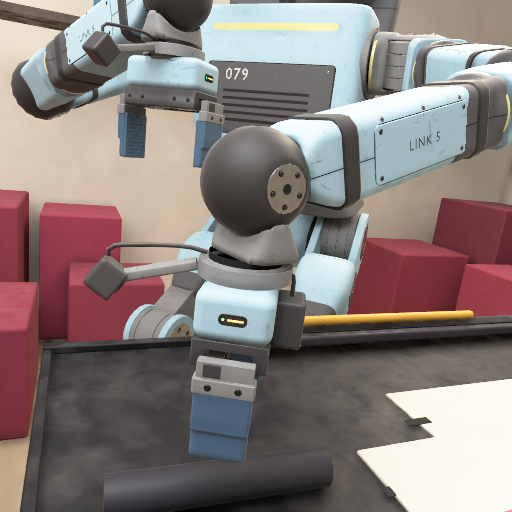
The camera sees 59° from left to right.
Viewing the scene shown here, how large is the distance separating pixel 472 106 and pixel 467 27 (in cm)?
285.8

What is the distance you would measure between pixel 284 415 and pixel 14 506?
92.6cm

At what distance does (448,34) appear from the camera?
2681mm

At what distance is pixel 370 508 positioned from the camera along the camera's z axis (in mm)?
408

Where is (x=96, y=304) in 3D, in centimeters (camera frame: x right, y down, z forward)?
(-59.8, 18.2, 168.5)

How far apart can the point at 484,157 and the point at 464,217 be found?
82.2 centimetres

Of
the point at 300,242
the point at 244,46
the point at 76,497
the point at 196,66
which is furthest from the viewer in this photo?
the point at 300,242

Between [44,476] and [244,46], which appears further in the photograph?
[244,46]

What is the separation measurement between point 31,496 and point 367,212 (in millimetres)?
2630

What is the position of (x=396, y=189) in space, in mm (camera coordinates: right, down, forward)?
(887, -420, 2836)

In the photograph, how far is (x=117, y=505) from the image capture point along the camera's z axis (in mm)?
350

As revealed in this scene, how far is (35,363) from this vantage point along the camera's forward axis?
155.0 centimetres

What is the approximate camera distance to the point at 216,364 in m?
0.287

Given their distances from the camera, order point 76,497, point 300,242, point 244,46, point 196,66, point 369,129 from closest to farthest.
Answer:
point 369,129 → point 76,497 → point 196,66 → point 244,46 → point 300,242

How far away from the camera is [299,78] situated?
91.5 cm

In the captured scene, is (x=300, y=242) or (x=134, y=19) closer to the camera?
(x=134, y=19)

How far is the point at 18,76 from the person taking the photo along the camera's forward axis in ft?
2.425

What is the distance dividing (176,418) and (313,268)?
24.06 inches

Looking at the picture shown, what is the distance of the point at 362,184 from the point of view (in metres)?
0.335

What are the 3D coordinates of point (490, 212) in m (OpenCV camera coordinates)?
(1.208, -0.224, 2.315)

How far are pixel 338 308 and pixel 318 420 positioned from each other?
50.3 cm

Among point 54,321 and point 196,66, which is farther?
point 54,321

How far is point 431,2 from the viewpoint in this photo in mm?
2586
